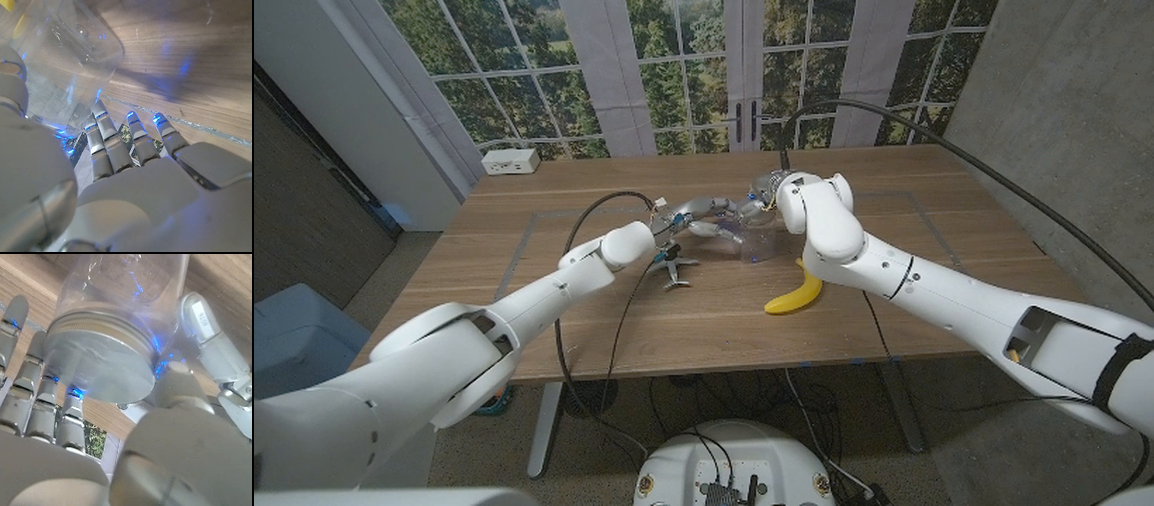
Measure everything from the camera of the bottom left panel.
Q1. am i right that the spot at <104, 405> is further from camera than the spot at <44, 326>
(yes/no)
A1. yes

Q2. Judge whether the spot at <35, 301> lies more than 60 centimetres away from the camera. (yes/no)
A2. no

Q3. How far does the camera sit from the spot at <243, 303>? Roughly is fine. Reply in plain English.
A3. The picture puts the spot at <243, 303> at a depth of 24 centimetres.

Q4. hey which is further back, the spot at <214, 271> or the spot at <122, 431>
Reply in plain English.
A4. Of the two, the spot at <214, 271> and the spot at <122, 431>, the farther is the spot at <122, 431>.

Q5. What's the camera's distance to the spot at <247, 325>? Roughly is fine. Reply in plain English.
A5. The estimated depth of the spot at <247, 325> from the camera is 26 centimetres.

Q6. How far is the spot at <243, 303> to the spot at <104, 405>? Roughly is fine. Reply in plain English.
A6. A string stretched from the spot at <243, 303> to the spot at <104, 405> would measure 32 centimetres.

Q7. Please estimate how far the spot at <44, 326> lies from the spot at <247, 325>. Roughly is fine. Reply in plain English.
A7. Taking depth into account, the spot at <44, 326> and the spot at <247, 325> are 25 centimetres apart.

